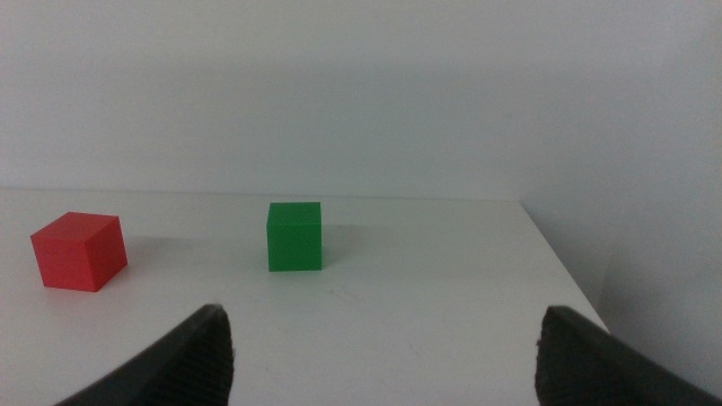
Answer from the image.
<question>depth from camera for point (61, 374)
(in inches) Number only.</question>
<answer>13.7</answer>
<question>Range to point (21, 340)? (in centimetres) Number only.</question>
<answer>37.5</answer>
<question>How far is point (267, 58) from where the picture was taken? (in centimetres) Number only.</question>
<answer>59.5</answer>
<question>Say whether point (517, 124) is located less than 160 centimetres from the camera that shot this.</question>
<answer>yes</answer>
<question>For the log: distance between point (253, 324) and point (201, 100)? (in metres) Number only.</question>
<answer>0.318</answer>
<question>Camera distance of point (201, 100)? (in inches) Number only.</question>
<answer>24.3</answer>
